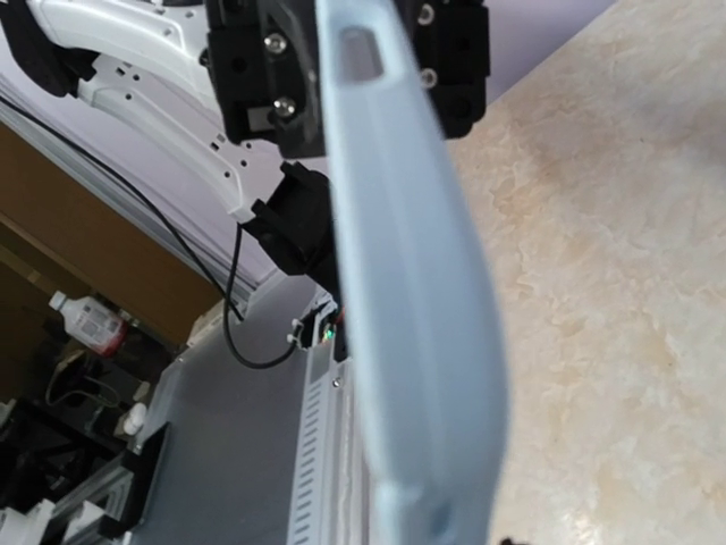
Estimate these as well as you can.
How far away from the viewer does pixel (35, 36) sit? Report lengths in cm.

I'd say 38.9 cm.

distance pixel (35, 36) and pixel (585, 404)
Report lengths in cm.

roughly 46.2 cm

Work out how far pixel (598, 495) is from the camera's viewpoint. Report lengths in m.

I'd say 0.274 m.

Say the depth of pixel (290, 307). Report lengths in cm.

Approximately 73.1 cm.

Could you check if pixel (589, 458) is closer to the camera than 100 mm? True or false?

false

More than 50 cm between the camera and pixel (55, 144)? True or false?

true

